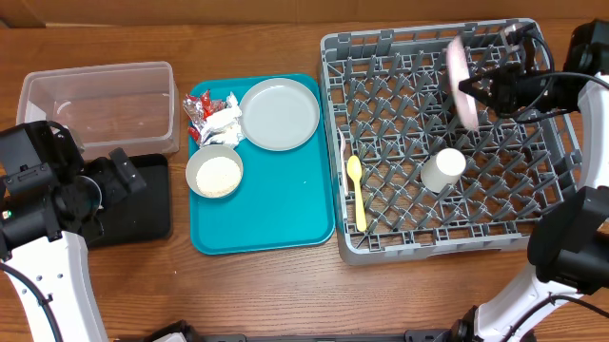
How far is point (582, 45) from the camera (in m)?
0.637
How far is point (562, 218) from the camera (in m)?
0.479
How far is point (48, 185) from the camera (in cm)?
43.4
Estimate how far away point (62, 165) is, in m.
0.509
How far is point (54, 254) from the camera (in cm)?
41.1
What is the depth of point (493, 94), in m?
0.709
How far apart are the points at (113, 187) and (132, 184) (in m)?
0.029
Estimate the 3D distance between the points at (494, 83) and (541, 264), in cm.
32.2
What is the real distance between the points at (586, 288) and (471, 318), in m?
0.229
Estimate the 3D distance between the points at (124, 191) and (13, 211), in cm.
18.8
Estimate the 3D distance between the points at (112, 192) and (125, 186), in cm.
1.8
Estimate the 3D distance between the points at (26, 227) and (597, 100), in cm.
65.1
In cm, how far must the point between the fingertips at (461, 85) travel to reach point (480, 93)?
3.4
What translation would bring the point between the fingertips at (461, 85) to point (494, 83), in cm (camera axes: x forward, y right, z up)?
-5.6, 3.4, -0.6
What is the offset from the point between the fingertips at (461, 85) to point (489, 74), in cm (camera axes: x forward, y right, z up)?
-6.1, 2.4, 0.6
